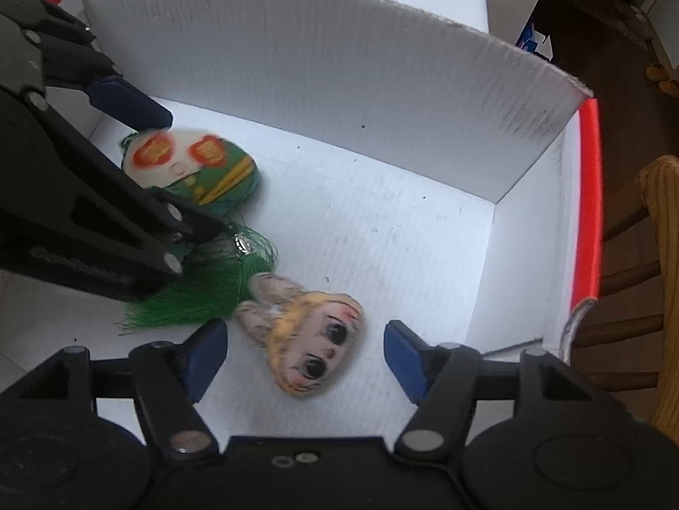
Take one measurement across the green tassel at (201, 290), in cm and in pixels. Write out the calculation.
Actual size ≈ 7.4 cm
Endpoints: (159, 327), (264, 237)
Size in pixels = √((264 - 159)² + (327 - 237)²) = 138 px
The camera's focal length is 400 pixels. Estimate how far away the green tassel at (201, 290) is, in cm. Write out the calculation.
Distance from the camera = focal length · actual size / size in pixels = 400 · 7.4 / 138 = 21.4 cm
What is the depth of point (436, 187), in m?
0.230
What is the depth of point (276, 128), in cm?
24.2
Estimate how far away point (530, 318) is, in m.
0.133
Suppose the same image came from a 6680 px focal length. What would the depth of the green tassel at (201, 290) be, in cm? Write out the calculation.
Distance from the camera = focal length · actual size / size in pixels = 6680 · 7.4 / 138 = 358.2 cm
